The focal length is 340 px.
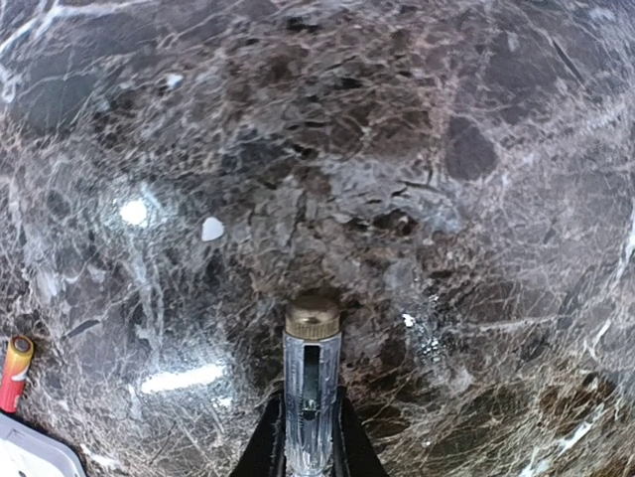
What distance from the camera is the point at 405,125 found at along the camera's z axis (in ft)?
0.258

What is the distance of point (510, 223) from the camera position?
0.083m

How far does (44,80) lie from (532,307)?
16.8cm

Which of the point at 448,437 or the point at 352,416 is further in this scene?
the point at 448,437

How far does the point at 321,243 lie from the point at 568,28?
104 mm

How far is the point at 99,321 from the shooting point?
0.299 ft

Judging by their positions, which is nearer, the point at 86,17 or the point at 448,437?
the point at 86,17

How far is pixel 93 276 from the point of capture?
0.088 metres

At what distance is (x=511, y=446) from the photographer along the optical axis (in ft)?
0.325

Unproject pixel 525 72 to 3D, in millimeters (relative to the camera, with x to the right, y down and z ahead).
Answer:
(61, -47, 74)

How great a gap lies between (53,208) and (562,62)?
0.162 metres

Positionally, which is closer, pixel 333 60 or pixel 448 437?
pixel 333 60

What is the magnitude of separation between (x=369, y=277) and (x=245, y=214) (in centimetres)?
3.5

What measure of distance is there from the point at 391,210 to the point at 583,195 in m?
0.065

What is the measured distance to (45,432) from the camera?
104mm

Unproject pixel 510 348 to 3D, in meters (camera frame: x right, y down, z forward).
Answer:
(0.064, 0.034, 0.090)

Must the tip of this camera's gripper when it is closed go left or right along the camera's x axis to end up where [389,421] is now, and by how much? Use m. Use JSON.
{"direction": "right", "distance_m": 0.026}

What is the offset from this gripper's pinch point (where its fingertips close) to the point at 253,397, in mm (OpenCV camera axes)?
(-17, -4, 1)

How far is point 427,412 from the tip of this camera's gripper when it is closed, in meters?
0.038

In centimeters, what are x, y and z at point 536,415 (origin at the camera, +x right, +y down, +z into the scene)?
(8.6, 6.6, 9.6)

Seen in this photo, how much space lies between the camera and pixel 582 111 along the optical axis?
0.075 metres

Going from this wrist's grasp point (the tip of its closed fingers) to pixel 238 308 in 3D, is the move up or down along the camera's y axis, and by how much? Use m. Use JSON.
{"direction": "up", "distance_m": 0.033}

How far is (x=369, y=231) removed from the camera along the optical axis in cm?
8.4

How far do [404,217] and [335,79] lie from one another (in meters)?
0.038

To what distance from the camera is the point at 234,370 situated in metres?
0.093
